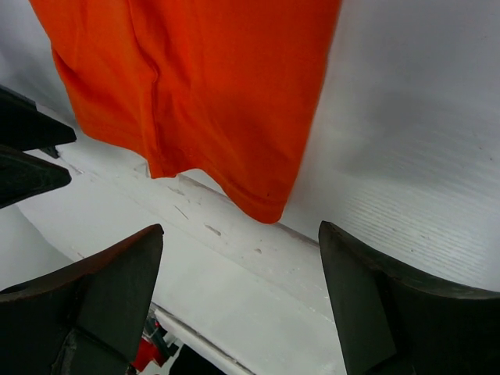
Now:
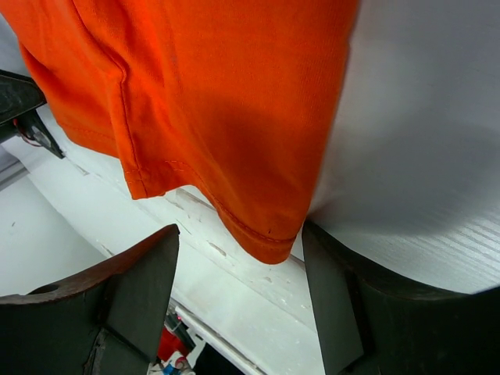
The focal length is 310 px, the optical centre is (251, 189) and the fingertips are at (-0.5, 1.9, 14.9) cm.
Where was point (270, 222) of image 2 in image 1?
[269, 187]
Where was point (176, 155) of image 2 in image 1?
[188, 143]
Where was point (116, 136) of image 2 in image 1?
[143, 125]
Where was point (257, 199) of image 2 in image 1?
[260, 170]
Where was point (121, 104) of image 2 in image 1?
[150, 99]
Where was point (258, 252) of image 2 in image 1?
[258, 214]
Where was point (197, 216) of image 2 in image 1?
[197, 199]
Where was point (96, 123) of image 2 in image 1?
[114, 119]
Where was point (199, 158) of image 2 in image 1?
[212, 142]
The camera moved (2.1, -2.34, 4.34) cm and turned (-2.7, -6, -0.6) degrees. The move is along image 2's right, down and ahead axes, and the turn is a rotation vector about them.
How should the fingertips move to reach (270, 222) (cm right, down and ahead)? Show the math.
In image 1: (269, 187)
Lens distortion: small
Corrected for the turn = (269, 187) rotated by (2.7, 6, 0.6) degrees = (302, 173)
Parallax in y = 173 − 222 = -49 px
Pixels from centre = 173 − 189 = -16 px
Depth = (focal length × move down − pixels from centre × move ahead) / parallax = (310 × (-2.34) − (-16) × 4.34) / (-49) = (-725.4 − (-69.44)) / (-49) = -655.96 / (-49) = 13.4 cm
Right of the camera = (x − centre x) × depth / focal length = (270 − 251) × 13.4 / 310 = 0.8 cm
Down from the camera = (y − centre y) × depth / focal length = (222 − 189) × 13.4 / 310 = 1.4 cm
Offset = (right, down, depth) − fingertips = (0.8, 1.4, 13.4) − (-0.5, 1.9, 14.9) = (1.3, -0.5, -1.5) cm
Between the fingers? maybe
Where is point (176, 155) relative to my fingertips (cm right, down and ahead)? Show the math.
In image 1: (188, 143)
Lens distortion: small
Corrected for the turn = (188, 143) rotated by (2.7, 6, 0.6) degrees = (221, 128)
Parallax in x = 221 − 176 = 45 px
Pixels from centre = 221 − 251 = -30 px
Depth = (focal length × move right − pixels from centre × move ahead) / parallax = (310 × 2.1 − (-30) × 4.34) / 45 = (651 − (-130.2)) / 45 = 781.2 / 45 = 17.4 cm
Right of the camera = (x − centre x) × depth / focal length = (176 − 251) × 17.4 / 310 = -4.2 cm
Down from the camera = (y − centre y) × depth / focal length = (155 − 189) × 17.4 / 310 = -1.9 cm
Offset = (right, down, depth) − fingertips = (-4.2, -1.9, 17.4) − (-0.5, 1.9, 14.9) = (-3.7, -3.8, 2.5) cm
Between the fingers? no
